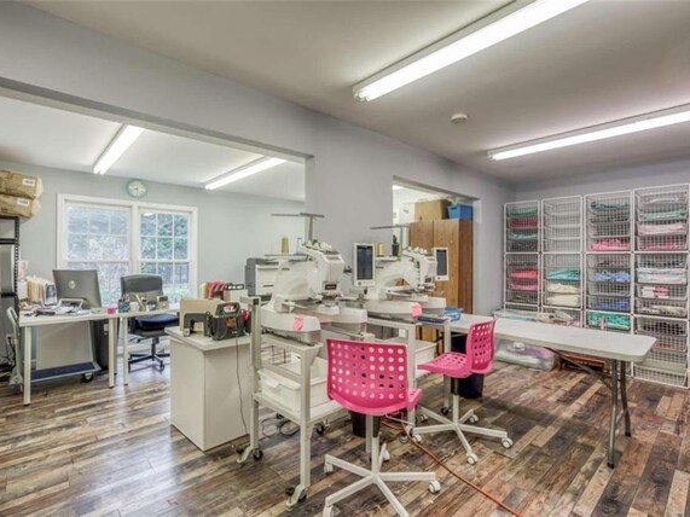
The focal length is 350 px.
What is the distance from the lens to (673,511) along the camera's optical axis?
1983mm

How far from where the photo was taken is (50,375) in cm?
352

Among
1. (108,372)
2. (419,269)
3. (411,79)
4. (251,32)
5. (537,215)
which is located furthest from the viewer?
(537,215)

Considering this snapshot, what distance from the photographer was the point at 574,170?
508 centimetres

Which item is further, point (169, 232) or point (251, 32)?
point (169, 232)

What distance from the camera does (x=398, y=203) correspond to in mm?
6829

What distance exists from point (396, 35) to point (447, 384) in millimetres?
2758

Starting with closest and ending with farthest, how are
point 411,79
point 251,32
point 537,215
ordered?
point 251,32 → point 411,79 → point 537,215

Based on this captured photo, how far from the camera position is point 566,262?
16.9 feet

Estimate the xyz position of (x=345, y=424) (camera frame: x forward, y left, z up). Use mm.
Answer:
(2900, 5, -1379)

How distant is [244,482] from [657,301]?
5.00 meters

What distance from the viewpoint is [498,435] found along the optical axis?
2609mm

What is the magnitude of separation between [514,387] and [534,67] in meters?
3.06

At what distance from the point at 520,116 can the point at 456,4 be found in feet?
5.67

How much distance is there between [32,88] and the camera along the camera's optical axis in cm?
184

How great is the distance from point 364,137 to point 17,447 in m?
3.78

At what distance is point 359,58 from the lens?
227 centimetres

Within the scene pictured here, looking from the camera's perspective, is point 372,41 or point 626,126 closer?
point 372,41

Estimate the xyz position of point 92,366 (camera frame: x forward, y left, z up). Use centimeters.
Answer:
(379, 282, -121)

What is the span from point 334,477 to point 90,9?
118 inches

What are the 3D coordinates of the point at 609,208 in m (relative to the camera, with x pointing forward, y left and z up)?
(4.61, -3.38, 0.64)

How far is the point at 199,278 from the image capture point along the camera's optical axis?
598cm
